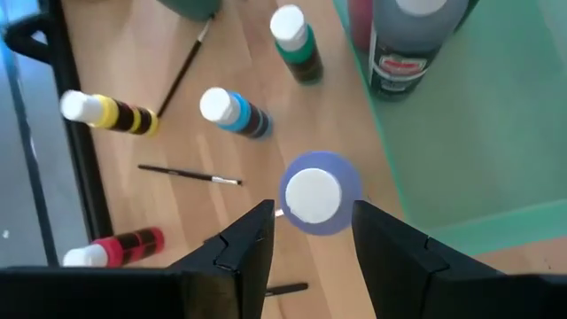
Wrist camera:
| the bottle @ 227,110 left-right offset (centimetres) | left 5.7 |
| fingertips to the bottle @ 227,110 along approach axis (centimetres) | 12.9 |
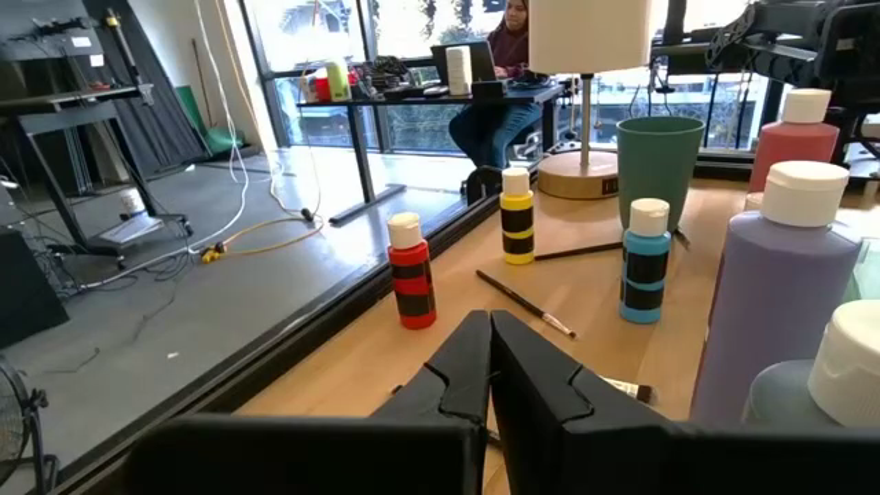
| the white cap @ 805,187 left-right offset (centimetres) | right 13.9 |
| fingertips to the red paint bottle @ 407,252 along approach axis (centimetres) | 24.3 |
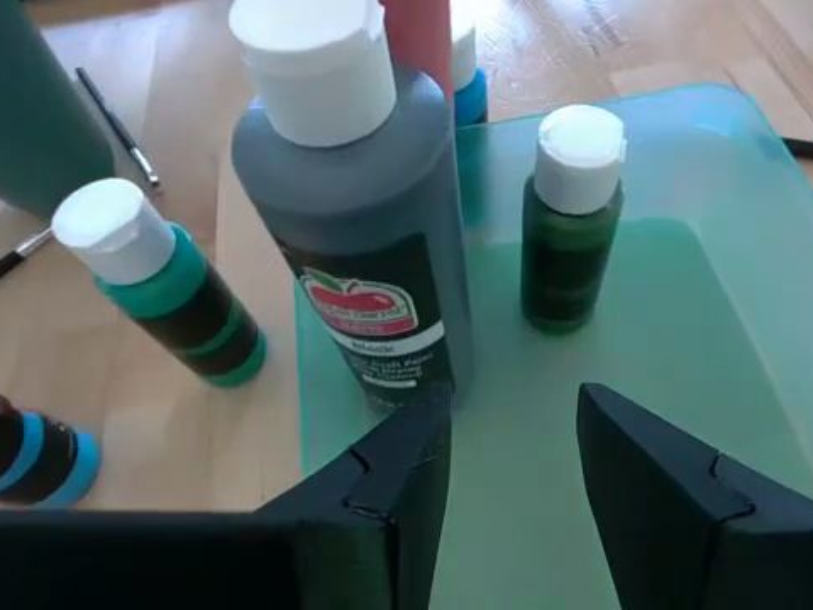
| the white cap @ 315,49 left-right offset (centimetres) | left 3.5 |
| fingertips to the grey bottle @ 342,141 along approach axis (centimetres) | 1.7 |
